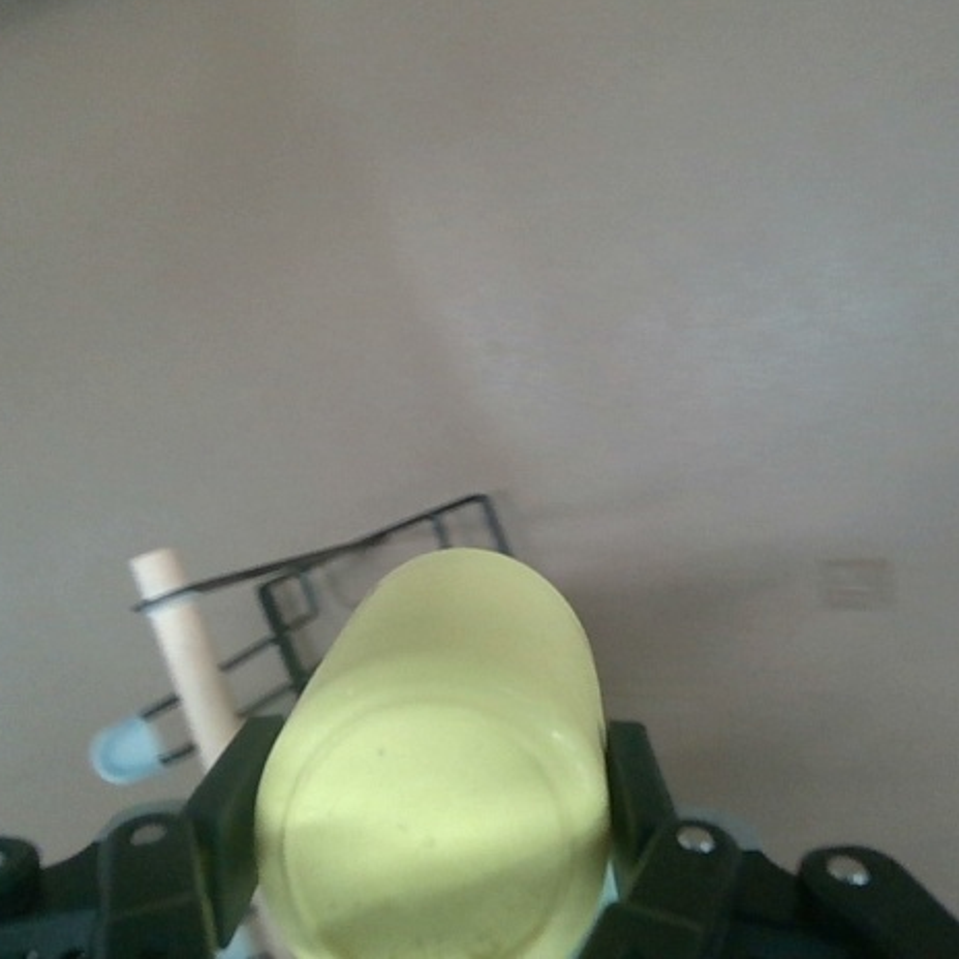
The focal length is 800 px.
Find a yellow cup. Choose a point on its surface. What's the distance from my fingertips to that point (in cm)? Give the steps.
Where the fingertips would meet: pixel (450, 757), depth ≈ 16.4 cm
Yellow cup: pixel (430, 813), depth ≈ 12.2 cm
Ahead = object depth − fingertip depth = 12.2 − 16.4 = -4.2 cm
Right of the fingertips ≈ 0.0 cm
Down from the fingertips ≈ -0.7 cm
Distance = √(ahead² + right² + down²) = √((-4.2)² + 0.0² + (-0.7)²) = 4.3 cm
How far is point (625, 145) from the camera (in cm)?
38.1
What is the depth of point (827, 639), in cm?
36.4
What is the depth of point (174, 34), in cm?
43.3
